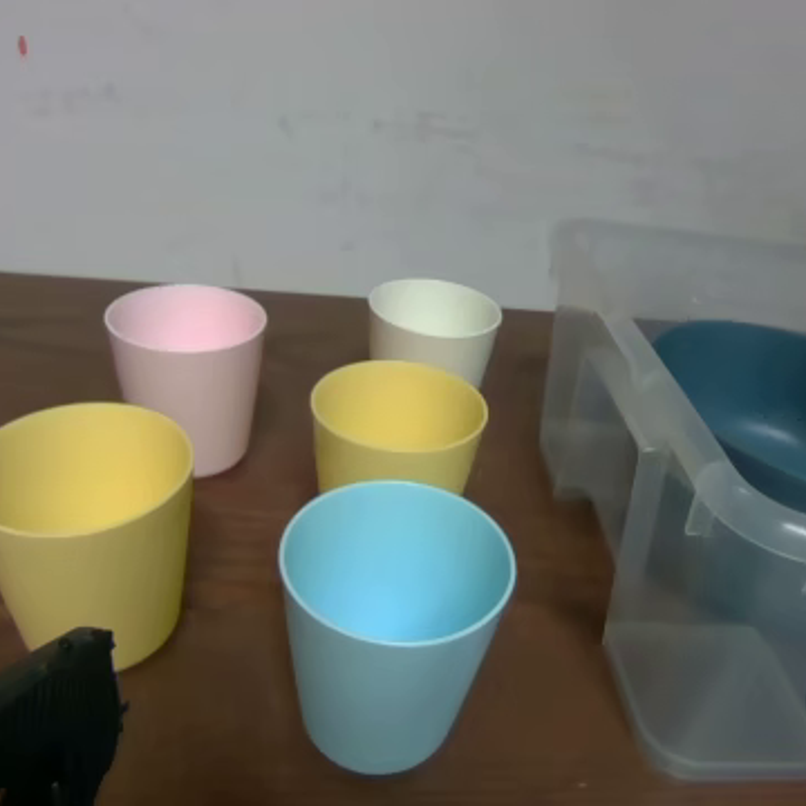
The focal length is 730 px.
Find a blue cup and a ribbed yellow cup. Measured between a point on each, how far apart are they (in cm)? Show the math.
Blue cup: at (397, 558), depth ≈ 27.6 cm
Ribbed yellow cup: at (75, 480), depth ≈ 29.2 cm
Gap in the image plane ≈ 13.4 cm
Depth gap = 29.2 - 27.6 = 1.6 cm
Total distance = √(gap in the image plane² + depth gap²) = √(13.4² + 1.6²) = 13.5 cm
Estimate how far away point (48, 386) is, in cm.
43.8
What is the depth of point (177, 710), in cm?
26.8
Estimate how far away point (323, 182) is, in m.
0.557
